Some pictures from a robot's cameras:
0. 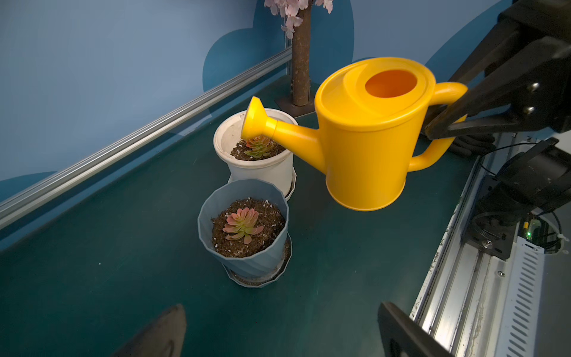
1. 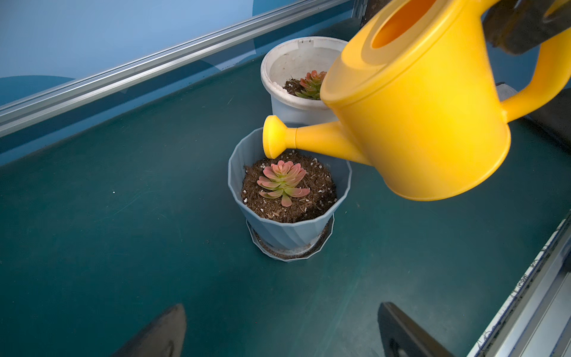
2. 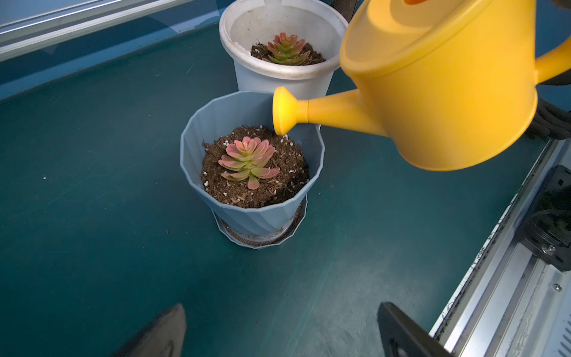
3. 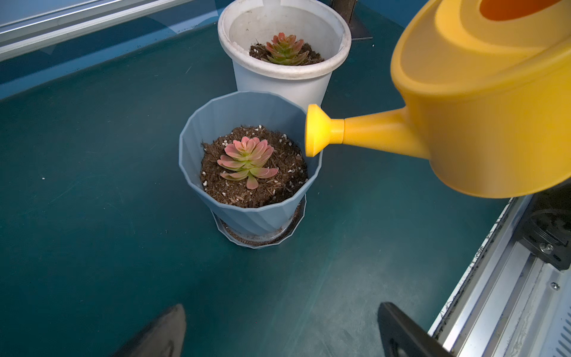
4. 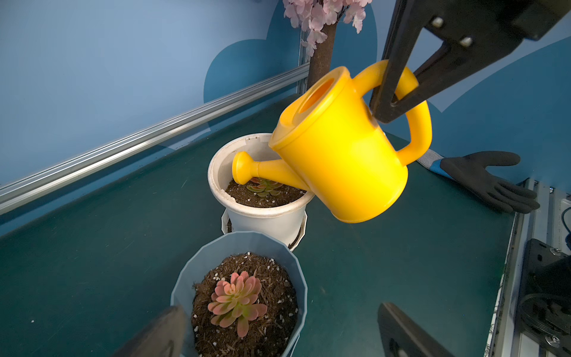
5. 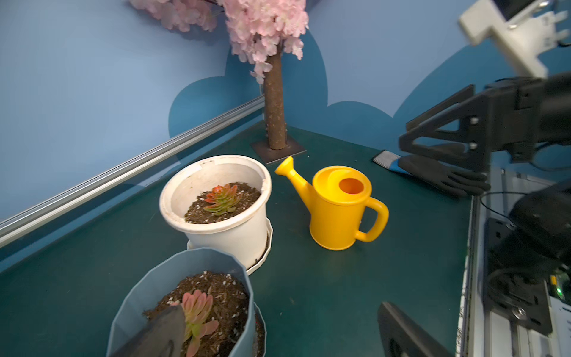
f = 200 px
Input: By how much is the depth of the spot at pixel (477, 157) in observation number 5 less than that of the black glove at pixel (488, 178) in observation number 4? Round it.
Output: 27 centimetres
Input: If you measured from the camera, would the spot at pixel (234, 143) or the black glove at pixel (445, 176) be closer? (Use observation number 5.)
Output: the black glove at pixel (445, 176)
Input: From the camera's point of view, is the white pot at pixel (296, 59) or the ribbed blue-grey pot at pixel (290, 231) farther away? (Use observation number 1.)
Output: the white pot
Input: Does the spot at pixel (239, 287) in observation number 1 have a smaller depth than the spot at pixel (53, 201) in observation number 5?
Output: yes
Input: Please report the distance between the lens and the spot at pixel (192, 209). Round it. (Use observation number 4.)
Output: 41 centimetres
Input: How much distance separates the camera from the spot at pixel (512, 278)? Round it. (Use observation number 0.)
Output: 34 centimetres
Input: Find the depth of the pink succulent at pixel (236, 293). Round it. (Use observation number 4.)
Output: 22 centimetres
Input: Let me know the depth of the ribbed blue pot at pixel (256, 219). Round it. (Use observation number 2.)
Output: 18 centimetres
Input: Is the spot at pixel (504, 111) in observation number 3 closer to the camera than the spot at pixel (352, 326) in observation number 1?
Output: yes
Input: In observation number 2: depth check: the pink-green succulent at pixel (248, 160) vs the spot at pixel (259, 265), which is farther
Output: the spot at pixel (259, 265)
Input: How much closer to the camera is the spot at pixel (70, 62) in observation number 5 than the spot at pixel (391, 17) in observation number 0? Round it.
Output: 17 centimetres
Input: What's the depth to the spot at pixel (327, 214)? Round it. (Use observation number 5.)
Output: 33 centimetres
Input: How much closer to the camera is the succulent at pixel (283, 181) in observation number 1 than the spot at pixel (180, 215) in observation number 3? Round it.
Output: 5 centimetres
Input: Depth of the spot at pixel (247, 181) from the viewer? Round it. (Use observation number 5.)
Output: 37 centimetres
